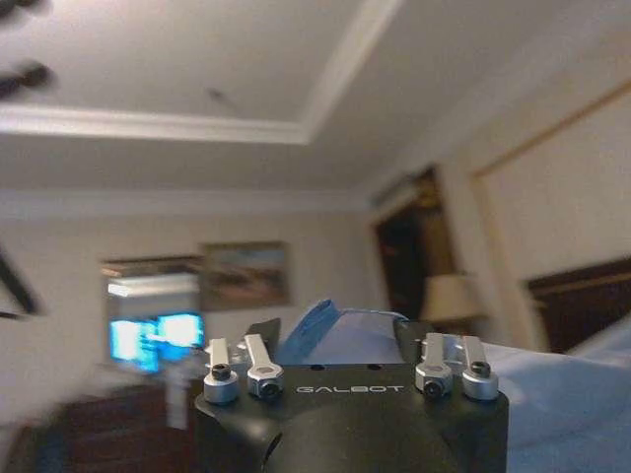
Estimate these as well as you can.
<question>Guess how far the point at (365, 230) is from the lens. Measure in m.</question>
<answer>Roughly 4.148 m.</answer>
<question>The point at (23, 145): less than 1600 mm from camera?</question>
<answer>No.</answer>
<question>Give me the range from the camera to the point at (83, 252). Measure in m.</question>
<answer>Roughly 3.162 m.</answer>
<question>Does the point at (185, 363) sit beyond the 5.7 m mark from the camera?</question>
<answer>No.</answer>
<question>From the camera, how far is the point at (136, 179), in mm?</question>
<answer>Roughly 3175 mm.</answer>
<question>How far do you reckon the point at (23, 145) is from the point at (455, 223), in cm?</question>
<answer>Roughly 301.8 cm.</answer>
